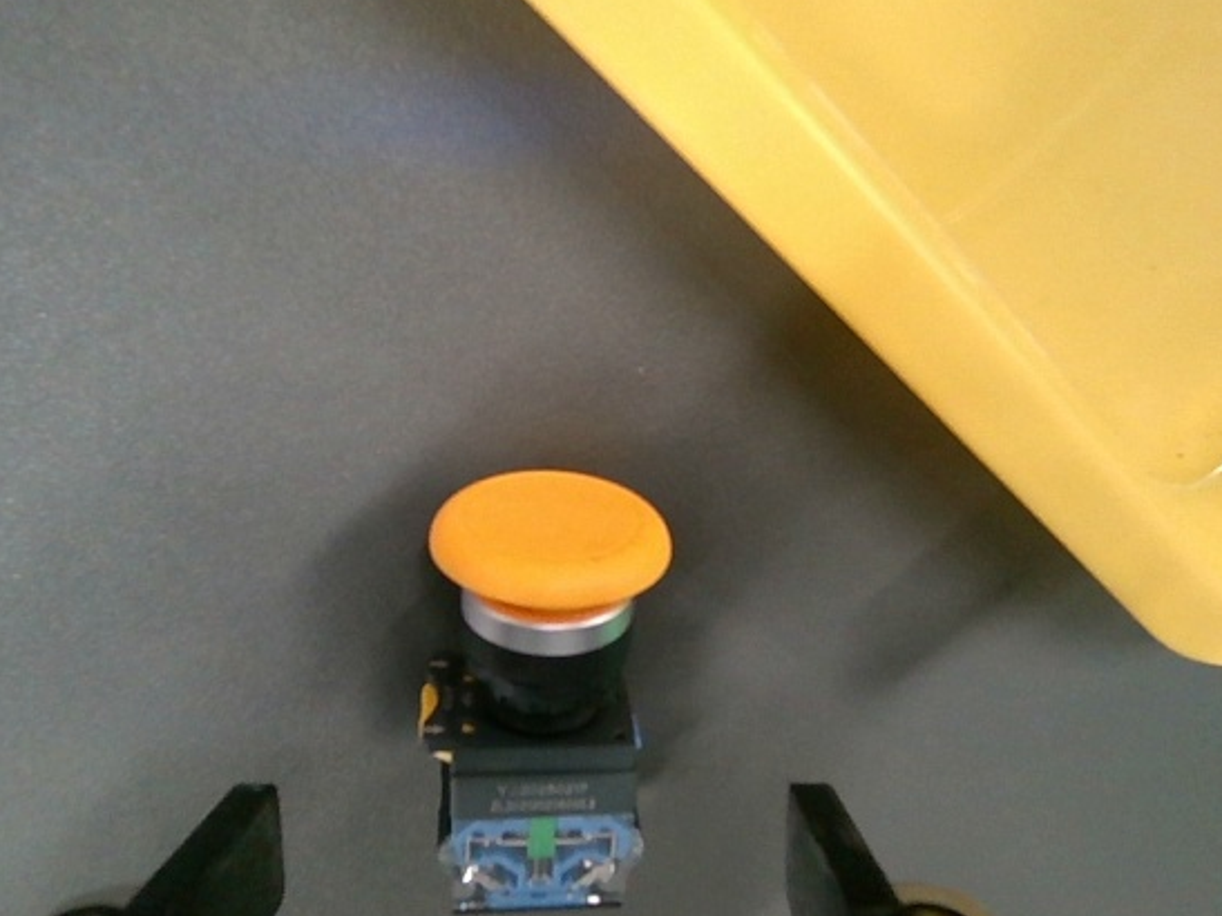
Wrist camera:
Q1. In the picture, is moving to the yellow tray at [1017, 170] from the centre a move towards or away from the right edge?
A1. towards

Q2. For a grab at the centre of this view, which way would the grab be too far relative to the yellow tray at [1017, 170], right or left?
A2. left

